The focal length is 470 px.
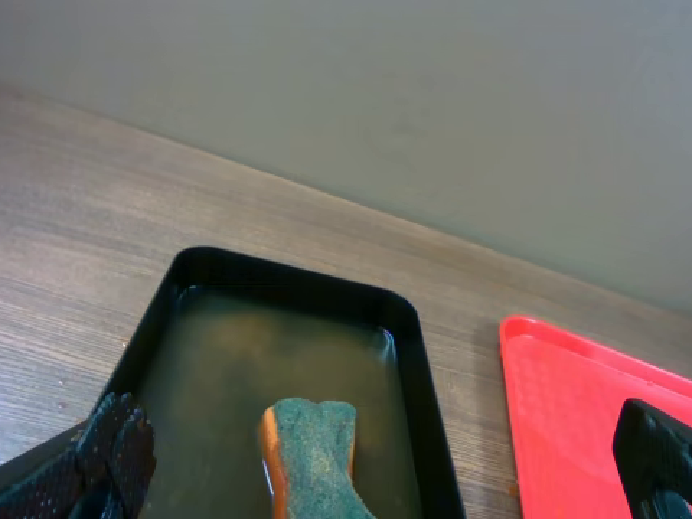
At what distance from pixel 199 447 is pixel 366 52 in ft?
1.466

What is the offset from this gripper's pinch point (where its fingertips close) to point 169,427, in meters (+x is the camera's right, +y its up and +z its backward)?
(-0.104, -0.060, -0.173)

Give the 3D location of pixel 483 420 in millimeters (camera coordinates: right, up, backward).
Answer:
(106, -123, -351)

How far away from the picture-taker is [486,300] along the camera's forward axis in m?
0.510

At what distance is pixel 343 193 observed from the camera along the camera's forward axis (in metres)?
0.625

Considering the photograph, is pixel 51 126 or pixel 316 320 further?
pixel 51 126

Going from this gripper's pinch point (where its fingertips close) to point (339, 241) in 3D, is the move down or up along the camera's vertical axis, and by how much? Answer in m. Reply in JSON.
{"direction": "up", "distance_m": 0.053}

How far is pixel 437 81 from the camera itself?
541 mm

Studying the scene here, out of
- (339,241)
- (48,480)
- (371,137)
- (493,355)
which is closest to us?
(48,480)

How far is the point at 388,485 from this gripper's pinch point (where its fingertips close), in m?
0.210

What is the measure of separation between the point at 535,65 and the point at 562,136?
94mm

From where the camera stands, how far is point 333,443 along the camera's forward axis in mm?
259

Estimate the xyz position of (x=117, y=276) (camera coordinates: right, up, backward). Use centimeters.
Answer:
(-16.9, -1.2, -36.3)

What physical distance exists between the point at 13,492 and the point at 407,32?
54.7 centimetres

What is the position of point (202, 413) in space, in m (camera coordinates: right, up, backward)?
(-0.083, -0.090, -0.282)

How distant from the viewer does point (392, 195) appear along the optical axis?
61.9cm

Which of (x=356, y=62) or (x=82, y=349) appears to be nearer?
(x=82, y=349)

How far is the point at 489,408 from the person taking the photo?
1.194 ft

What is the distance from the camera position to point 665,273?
63.4cm

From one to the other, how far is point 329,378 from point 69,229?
0.241 meters

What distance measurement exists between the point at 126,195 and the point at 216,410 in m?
0.264

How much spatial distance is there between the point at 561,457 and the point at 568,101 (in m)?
0.404

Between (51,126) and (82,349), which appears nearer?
(82,349)

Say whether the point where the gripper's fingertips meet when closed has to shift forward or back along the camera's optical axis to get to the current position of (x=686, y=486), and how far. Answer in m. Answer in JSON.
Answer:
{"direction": "back", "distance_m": 0.026}

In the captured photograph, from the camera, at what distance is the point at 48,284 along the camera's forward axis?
335 mm

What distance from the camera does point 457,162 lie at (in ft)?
1.924

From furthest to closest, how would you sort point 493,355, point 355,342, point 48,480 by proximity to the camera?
point 493,355
point 355,342
point 48,480
